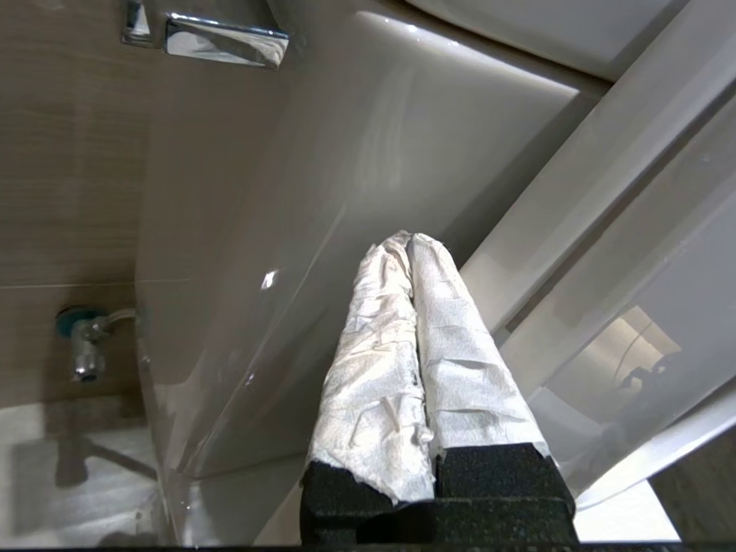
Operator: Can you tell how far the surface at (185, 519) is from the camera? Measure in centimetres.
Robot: 27.5cm.
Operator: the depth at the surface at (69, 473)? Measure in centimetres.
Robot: 61.8cm.
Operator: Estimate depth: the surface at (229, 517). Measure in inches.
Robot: 11.2in.
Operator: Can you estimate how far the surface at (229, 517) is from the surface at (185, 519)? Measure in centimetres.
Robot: 2.5cm.
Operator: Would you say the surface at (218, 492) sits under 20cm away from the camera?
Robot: No.
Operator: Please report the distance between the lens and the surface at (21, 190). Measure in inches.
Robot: 14.8in.
